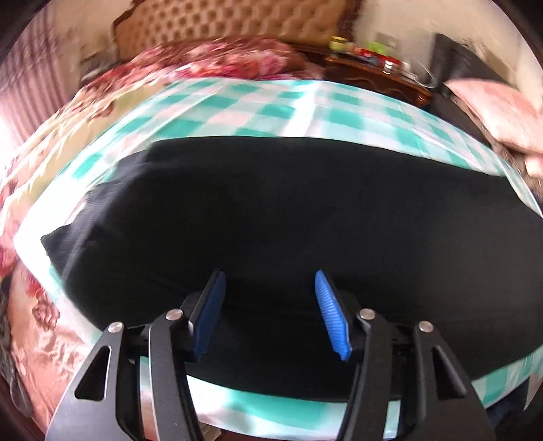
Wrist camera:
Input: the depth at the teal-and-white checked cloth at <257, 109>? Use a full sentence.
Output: The teal-and-white checked cloth at <257, 109> has a depth from the camera of 0.317 metres.
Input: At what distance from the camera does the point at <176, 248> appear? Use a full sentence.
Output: The photo places the point at <176, 248> at a depth of 0.135 metres.
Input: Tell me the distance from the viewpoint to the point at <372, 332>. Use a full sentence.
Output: Seen from the camera, the point at <372, 332> lies at a depth of 0.062 metres.
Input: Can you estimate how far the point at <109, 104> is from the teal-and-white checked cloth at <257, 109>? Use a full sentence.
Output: distance from the teal-and-white checked cloth at <257, 109> to the point at <109, 104> is roughly 0.438 metres
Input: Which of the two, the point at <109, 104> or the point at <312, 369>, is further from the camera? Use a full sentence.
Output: Between the point at <109, 104> and the point at <312, 369>, the one lying at greater depth is the point at <109, 104>.
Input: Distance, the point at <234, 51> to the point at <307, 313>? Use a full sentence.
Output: The segment joining the point at <234, 51> and the point at <307, 313> has a length of 1.016 metres.
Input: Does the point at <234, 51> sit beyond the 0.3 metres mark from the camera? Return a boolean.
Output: true
